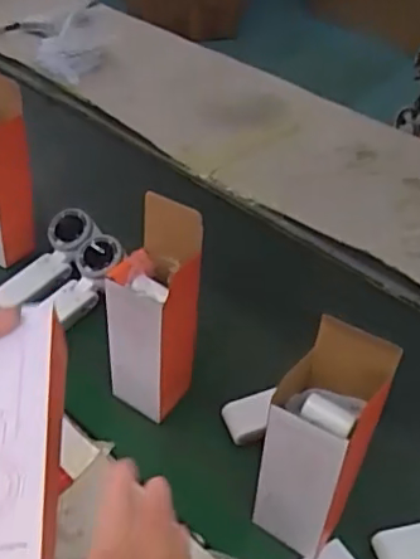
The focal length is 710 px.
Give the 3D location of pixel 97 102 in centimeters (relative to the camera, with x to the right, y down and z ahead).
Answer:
(-18.7, -29.6, 115.1)

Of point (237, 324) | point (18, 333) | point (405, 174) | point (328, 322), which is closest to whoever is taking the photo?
point (18, 333)

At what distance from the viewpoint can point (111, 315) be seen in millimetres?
672

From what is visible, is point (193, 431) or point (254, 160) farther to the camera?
point (254, 160)

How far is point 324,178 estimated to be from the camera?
1.127 meters

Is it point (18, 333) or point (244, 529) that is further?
point (244, 529)

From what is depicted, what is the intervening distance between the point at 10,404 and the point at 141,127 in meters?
0.779

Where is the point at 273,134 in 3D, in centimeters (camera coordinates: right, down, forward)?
(10.0, -23.3, 112.9)

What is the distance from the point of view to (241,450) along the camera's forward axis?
2.341 feet

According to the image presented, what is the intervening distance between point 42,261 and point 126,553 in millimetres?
605

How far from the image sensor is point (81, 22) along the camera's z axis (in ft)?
4.280

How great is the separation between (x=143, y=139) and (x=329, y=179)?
30.1 centimetres

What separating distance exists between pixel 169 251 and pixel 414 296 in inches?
14.48

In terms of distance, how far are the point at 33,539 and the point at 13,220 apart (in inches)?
23.04

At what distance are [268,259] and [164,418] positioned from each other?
10.13 inches

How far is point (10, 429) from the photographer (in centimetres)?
41.0

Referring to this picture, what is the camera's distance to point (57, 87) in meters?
1.209

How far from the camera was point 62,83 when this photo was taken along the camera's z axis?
3.951 feet

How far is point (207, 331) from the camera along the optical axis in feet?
2.672

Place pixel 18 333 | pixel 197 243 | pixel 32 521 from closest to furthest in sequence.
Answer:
pixel 32 521 < pixel 18 333 < pixel 197 243

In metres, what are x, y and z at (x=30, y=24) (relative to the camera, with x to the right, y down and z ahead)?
(-0.349, -0.500, 1.327)

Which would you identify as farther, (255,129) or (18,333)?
(255,129)

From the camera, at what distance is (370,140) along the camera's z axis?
114.1cm
